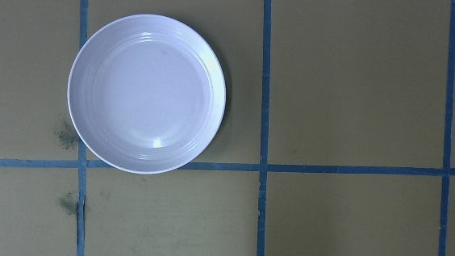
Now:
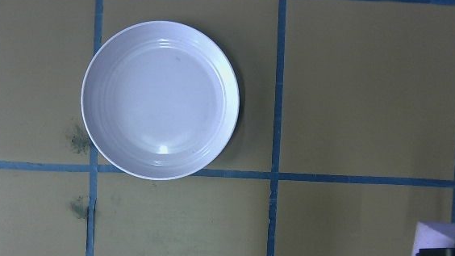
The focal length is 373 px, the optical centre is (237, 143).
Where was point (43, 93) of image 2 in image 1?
[30, 89]
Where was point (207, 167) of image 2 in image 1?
[195, 160]
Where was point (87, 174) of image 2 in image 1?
[76, 169]
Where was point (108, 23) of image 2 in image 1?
[93, 18]
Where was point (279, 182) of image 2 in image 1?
[268, 173]
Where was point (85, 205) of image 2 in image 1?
[75, 201]
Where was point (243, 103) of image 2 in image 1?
[230, 96]
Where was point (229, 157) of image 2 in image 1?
[217, 150]
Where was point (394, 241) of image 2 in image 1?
[384, 231]
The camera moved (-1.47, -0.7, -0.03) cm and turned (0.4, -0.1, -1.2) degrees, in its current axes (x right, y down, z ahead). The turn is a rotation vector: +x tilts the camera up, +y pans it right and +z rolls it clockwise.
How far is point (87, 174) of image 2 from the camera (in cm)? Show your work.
In image 1: (76, 169)
Lens distortion: small
Without the rotation = (76, 169) rotated by (-0.4, 0.1, 1.2) degrees = (76, 168)
Shift in x = 76 - 87 = -11 px
Pixels from centre = 76 - 237 = -161 px
Depth = (focal length * move right - pixels from centre * move ahead) / shift = (373 * (-1.47) - (-161) * (-0.03)) / (-11) = (-548.31 - 4.83) / (-11) = -553.14 / (-11) = 50.3 cm
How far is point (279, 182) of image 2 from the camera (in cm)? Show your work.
In image 1: (268, 173)
Lens distortion: small
Without the rotation = (268, 173) rotated by (-0.4, 0.1, 1.2) degrees = (268, 176)
Shift in x = 268 - 279 = -11 px
Pixels from centre = 268 - 237 = 31 px
Depth = (focal length * move right - pixels from centre * move ahead) / shift = (373 * (-1.47) - 31 * (-0.03)) / (-11) = (-548.31 - (-0.93)) / (-11) = -547.38 / (-11) = 49.8 cm
